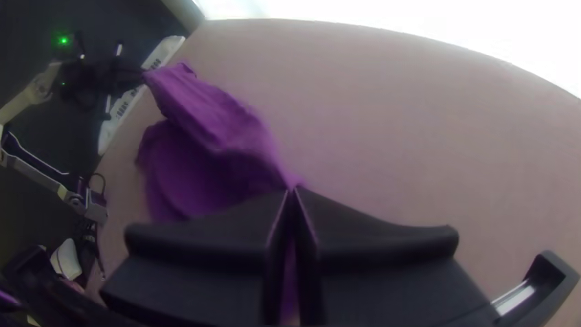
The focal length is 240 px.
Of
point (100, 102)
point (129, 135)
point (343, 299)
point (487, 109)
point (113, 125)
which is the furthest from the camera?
point (113, 125)

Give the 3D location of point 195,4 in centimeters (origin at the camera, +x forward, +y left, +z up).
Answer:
(92.8, 49.6, 79.1)

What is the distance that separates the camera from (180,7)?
42.52 inches

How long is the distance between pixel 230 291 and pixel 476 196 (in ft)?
0.78

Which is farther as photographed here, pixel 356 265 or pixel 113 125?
pixel 113 125

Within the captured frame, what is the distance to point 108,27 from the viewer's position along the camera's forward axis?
40.44 inches

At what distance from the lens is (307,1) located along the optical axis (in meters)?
0.52

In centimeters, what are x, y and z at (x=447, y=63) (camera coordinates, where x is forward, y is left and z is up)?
(23.7, -20.7, 12.3)

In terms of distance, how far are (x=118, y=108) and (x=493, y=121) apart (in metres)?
1.35

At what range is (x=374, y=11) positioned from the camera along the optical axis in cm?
42.3

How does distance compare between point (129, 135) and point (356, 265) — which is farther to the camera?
point (129, 135)

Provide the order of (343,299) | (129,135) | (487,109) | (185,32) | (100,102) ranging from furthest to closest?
(185,32) → (129,135) → (100,102) → (487,109) → (343,299)

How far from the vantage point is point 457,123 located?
21.0 centimetres

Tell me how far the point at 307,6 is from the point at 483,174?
591mm

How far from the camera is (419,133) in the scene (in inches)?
9.03

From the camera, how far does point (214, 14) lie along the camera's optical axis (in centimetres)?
90.8

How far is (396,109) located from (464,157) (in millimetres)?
100

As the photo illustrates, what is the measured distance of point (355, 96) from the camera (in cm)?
28.8

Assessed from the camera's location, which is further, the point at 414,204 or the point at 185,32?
the point at 185,32

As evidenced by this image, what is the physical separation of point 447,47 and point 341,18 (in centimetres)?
34.9

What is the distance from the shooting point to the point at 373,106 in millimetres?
269

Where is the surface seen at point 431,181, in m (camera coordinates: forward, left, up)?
(0.207, -0.141, -0.023)

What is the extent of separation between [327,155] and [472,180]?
0.552 ft
